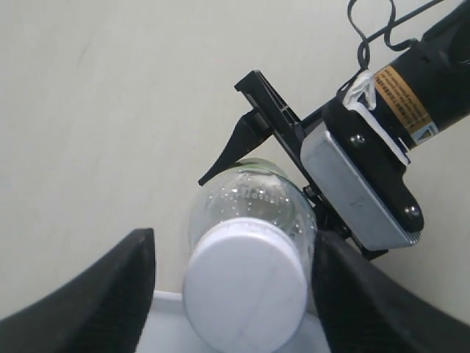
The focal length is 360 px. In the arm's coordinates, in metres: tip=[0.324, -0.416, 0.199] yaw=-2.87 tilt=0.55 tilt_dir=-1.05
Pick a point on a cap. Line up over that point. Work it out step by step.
Cap: pixel (244, 287)
Going straight down, the gripper lands at: (238, 256)
Gap right in the picture ≈ 0.001 m
Gap up in the picture ≈ -0.010 m
Picture right, in the arm's axes = (cos(yaw), sin(yaw)) = (cos(-2.87), sin(-2.87)) = (-0.963, -0.268)
Picture up, in the arm's axes = (-sin(yaw), cos(yaw)) = (0.268, -0.963)
Move = gap right × picture right + gap up × picture up = 0.001 × (-0.963, -0.268) + (-0.010) × (0.268, -0.963) = (-0.004, 0.009) m
Target = tip + move = (0.324, -0.416) + (-0.004, 0.009) = (0.320, -0.407) m
Length of the move = √((-0.004)² + 0.009²) = 0.010 m
Lined up before the move (within 0.02 m)? 0.010 < 0.02, so yes
